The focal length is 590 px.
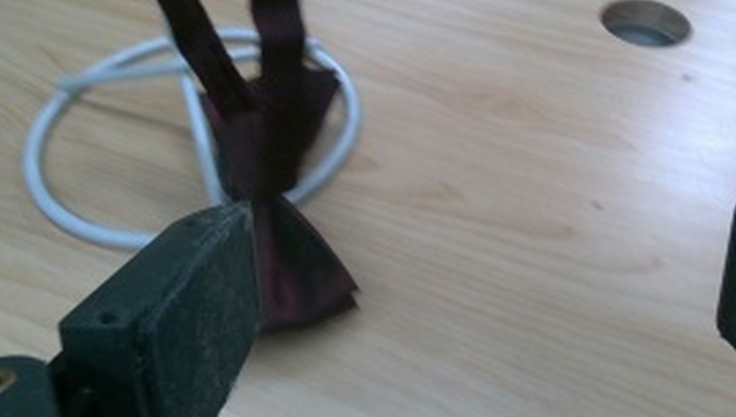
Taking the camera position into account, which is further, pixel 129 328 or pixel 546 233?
pixel 546 233

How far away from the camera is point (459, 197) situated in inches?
9.04

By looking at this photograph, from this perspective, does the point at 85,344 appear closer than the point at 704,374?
Yes

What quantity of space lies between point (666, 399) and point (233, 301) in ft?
0.48

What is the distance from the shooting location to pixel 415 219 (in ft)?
0.74

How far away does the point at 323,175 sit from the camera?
23.9 centimetres

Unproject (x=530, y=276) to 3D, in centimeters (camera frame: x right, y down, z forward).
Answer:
(5.8, 2.4, 20.5)

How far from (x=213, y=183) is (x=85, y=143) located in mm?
70

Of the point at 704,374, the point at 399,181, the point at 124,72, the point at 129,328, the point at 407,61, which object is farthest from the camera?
the point at 407,61

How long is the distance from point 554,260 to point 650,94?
0.11 metres

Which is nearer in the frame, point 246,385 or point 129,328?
point 129,328

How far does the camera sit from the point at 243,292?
95 mm

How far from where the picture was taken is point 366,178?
0.24 meters

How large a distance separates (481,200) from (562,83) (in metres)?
0.09

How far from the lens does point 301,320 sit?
19.2cm

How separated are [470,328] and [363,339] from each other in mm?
35

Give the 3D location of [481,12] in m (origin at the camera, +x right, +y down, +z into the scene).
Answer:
(0.062, -0.106, 0.315)

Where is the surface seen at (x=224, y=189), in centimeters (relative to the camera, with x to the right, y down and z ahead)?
(-5.2, -0.7, 22.7)

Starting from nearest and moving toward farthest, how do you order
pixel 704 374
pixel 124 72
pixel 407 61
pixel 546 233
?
pixel 704 374
pixel 546 233
pixel 124 72
pixel 407 61

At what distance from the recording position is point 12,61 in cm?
30.6

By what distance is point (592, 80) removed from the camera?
0.27 meters

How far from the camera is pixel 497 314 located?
197 millimetres

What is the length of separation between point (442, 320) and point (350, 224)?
0.05 m
